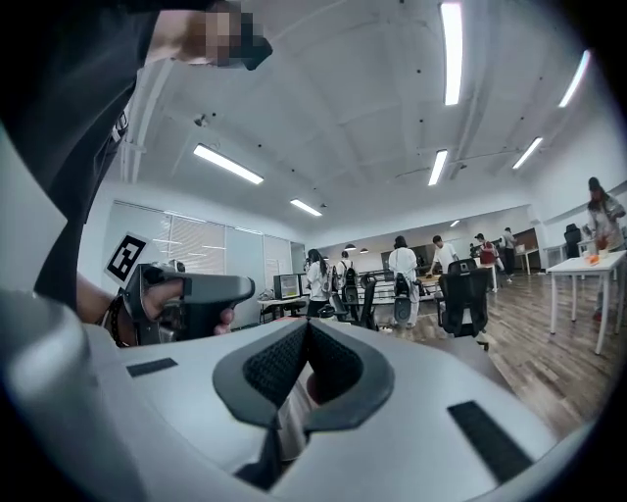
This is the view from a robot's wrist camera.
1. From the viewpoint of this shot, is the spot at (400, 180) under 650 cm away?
Yep
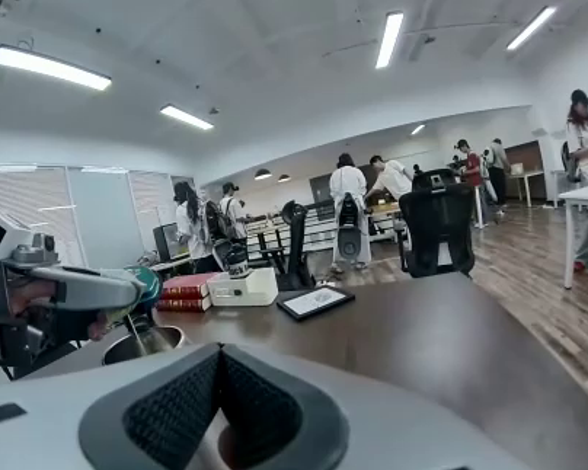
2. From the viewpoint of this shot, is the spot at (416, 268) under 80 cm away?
Nope
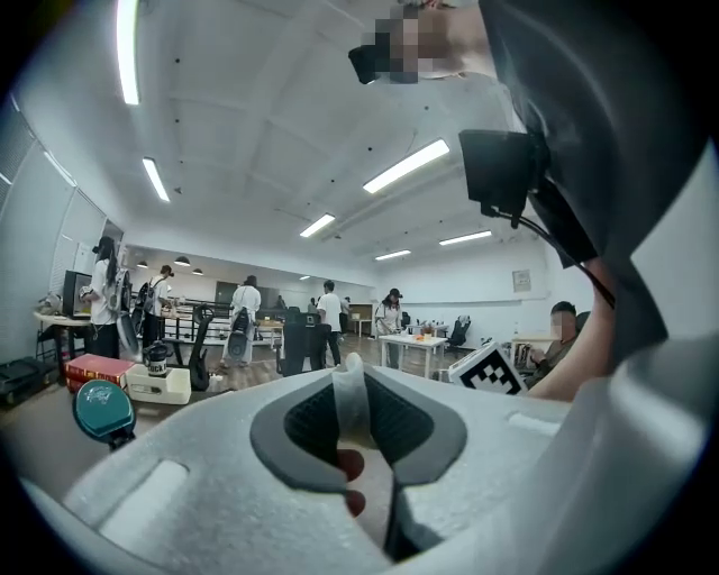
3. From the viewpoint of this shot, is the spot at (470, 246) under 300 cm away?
Nope
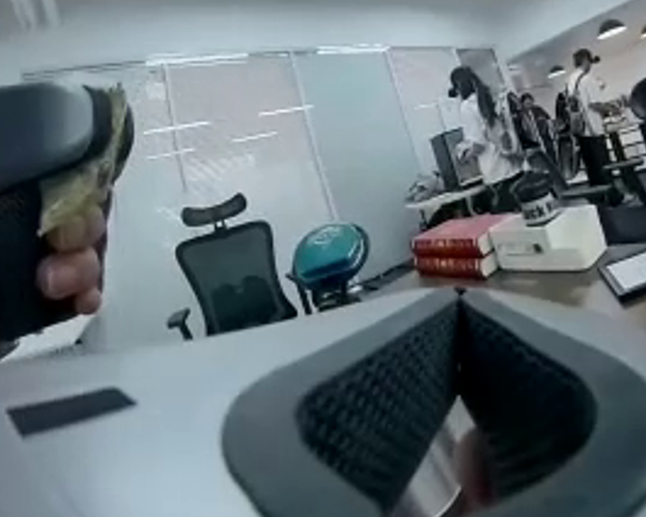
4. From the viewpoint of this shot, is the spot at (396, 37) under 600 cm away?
Yep
